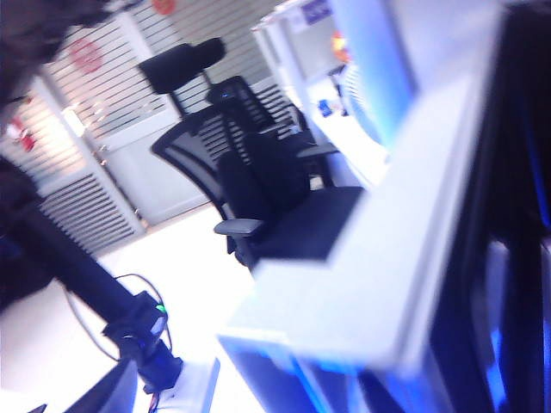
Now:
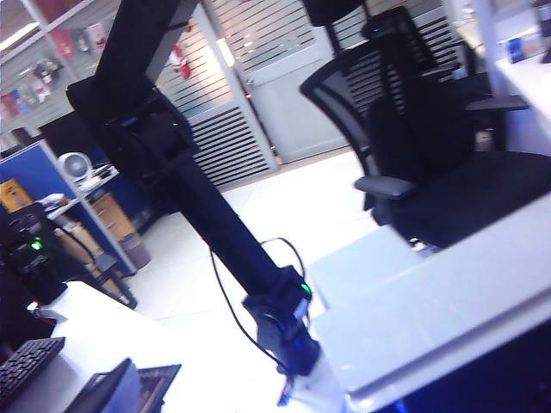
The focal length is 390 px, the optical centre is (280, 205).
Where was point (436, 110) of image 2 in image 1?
[275, 159]
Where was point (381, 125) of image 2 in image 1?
[231, 175]
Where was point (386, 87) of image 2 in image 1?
[231, 142]
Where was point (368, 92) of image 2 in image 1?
[216, 148]
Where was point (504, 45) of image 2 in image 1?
[316, 104]
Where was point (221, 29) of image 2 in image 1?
[66, 99]
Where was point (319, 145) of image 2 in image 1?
[183, 204]
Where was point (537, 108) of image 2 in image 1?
[341, 150]
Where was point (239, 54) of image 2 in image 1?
[89, 122]
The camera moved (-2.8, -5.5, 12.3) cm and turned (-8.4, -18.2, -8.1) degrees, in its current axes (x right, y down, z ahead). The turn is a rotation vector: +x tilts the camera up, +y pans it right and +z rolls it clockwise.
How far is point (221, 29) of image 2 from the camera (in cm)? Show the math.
In image 1: (66, 99)
Lens distortion: small
Without the rotation = (66, 99) rotated by (8.4, 18.2, 8.1) degrees = (220, 30)
Parallax in x = 220 - 221 = -1 px, too small to triangulate
Depth ~ 330.9 cm
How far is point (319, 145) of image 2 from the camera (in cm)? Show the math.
In image 1: (183, 204)
Lens distortion: small
Without the rotation = (183, 204) rotated by (8.4, 18.2, 8.1) degrees = (313, 142)
Parallax in x = 313 - 319 = -6 px, too small to triangulate
Depth ~ 354.0 cm
